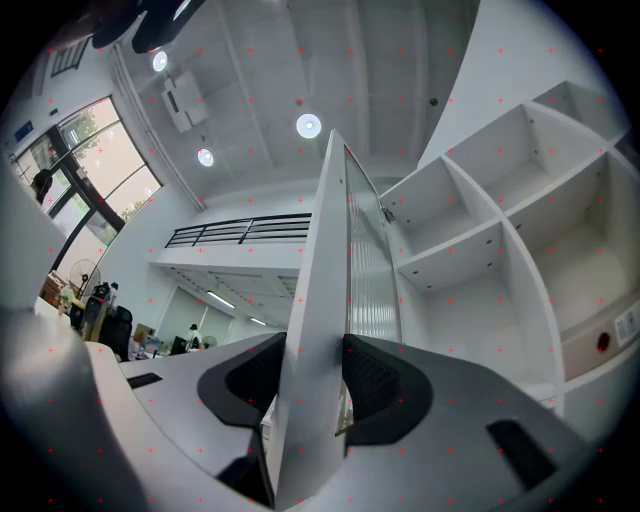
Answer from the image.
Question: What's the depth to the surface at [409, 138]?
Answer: 9.9 feet

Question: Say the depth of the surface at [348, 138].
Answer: 10.9 feet

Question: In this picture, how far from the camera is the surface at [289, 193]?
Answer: 12.2 feet

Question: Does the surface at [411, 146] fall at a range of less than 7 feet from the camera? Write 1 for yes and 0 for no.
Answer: 0

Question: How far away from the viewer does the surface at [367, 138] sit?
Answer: 10.5 feet

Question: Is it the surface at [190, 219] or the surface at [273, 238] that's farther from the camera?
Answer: The surface at [190, 219]

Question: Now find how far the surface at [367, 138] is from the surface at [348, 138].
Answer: 1.6 feet

